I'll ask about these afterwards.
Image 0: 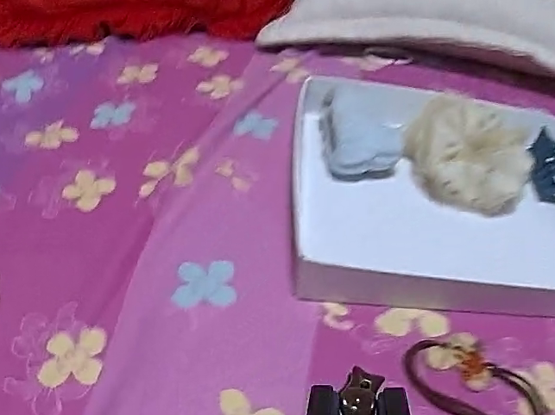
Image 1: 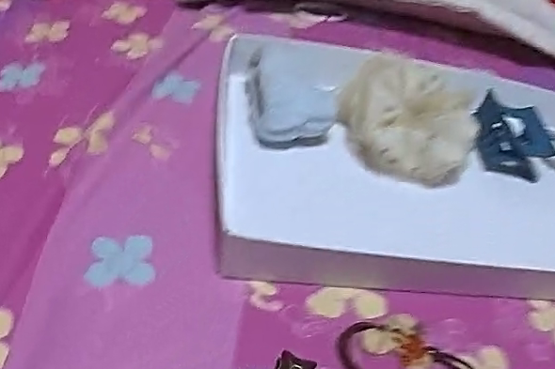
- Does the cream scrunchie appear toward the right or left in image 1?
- Right.
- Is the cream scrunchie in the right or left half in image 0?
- Right.
